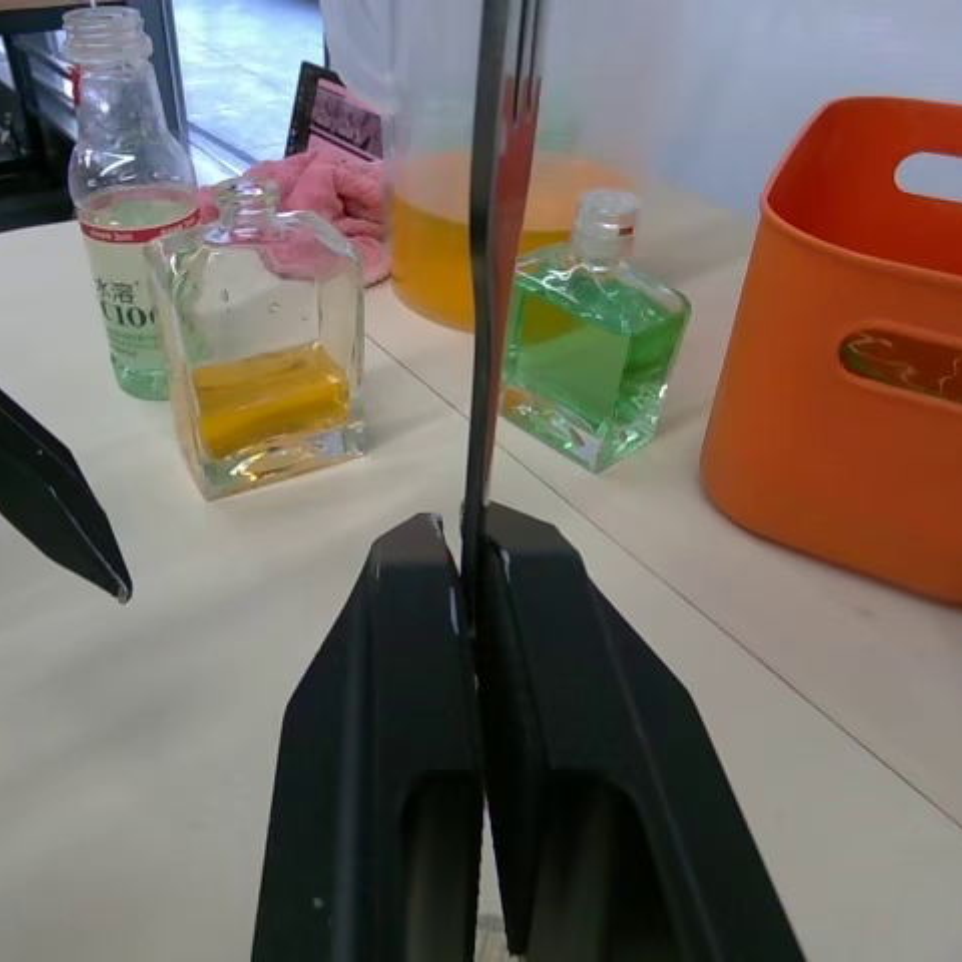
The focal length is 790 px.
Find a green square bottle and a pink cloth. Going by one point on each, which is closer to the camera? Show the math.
Green square bottle: pixel (594, 329), depth: about 37.2 cm
Pink cloth: pixel (335, 189), depth: about 58.5 cm
Compare the depths: 37.2 < 58.5
Closer: green square bottle
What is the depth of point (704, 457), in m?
0.38
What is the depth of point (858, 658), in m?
0.32
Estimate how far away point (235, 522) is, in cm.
37.1
